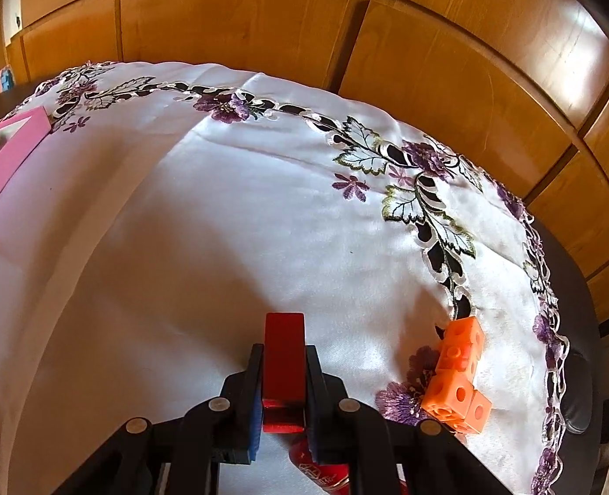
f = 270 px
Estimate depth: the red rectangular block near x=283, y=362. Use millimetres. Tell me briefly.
The red rectangular block near x=283, y=362 is at a depth of 93 mm.
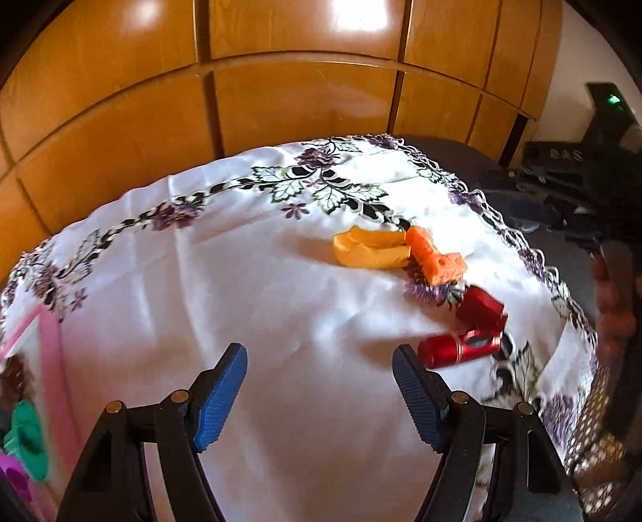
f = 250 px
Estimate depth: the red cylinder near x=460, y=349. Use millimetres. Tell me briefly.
The red cylinder near x=460, y=349 is at a depth of 146 mm.
